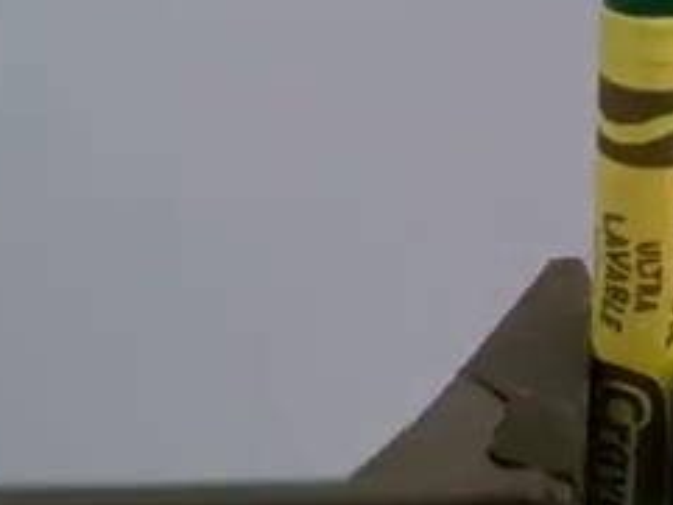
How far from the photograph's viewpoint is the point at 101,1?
34.4cm

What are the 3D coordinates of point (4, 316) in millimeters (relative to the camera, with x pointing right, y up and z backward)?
(-94, -17, -294)

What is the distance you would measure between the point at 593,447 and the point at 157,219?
0.249 metres

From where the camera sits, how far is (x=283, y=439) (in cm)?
29.6

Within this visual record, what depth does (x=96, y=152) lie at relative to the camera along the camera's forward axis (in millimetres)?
321

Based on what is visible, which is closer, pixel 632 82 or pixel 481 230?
pixel 632 82

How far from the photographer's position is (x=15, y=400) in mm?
285

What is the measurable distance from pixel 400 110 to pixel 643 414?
285mm

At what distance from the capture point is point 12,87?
323 millimetres

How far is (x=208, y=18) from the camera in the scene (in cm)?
35.2

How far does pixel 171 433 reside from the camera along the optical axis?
0.290 metres

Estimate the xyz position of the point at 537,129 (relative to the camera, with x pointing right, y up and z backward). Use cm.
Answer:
(8.3, 5.1, -36.7)

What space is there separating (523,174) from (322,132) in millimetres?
81

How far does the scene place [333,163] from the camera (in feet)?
1.113

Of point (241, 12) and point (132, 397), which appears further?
point (241, 12)

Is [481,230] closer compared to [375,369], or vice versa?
[375,369]

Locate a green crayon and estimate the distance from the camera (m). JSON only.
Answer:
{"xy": [646, 138], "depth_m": 0.071}
